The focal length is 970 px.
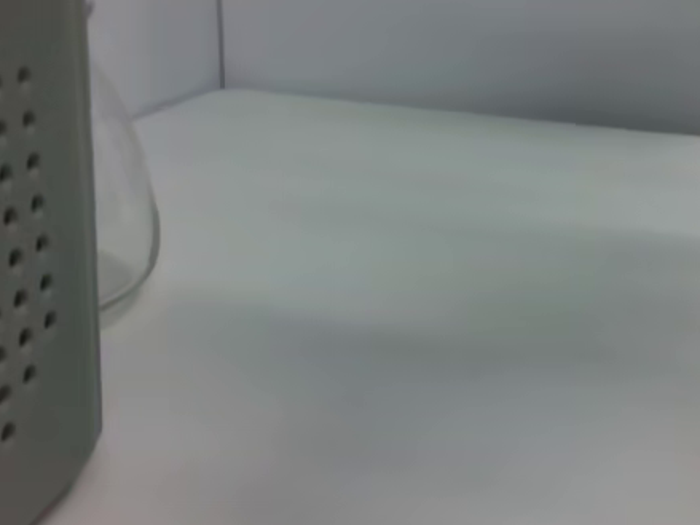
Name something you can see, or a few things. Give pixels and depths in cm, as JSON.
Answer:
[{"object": "pitcher", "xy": [125, 221], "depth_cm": 39.4}]

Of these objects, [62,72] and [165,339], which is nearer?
[62,72]

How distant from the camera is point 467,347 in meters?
0.361

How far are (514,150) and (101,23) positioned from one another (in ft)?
0.931

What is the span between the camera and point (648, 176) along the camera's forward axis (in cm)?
56.7

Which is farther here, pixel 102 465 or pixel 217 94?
pixel 217 94

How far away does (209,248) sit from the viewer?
1.482 feet

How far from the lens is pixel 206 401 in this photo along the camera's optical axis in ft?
1.058

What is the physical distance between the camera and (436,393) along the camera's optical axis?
32.9 centimetres

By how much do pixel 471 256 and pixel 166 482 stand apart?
0.687 feet

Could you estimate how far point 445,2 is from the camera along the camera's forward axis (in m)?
0.715

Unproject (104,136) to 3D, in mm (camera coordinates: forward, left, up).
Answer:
(374, 94, 49)

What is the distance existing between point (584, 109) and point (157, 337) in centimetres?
44.5

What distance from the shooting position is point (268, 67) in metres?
0.780

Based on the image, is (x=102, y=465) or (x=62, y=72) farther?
(x=102, y=465)

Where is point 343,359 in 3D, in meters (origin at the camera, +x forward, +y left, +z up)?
(0.350, 0.002, -0.035)

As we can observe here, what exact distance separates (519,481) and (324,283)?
0.508 feet

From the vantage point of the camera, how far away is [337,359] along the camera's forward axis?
0.350 metres
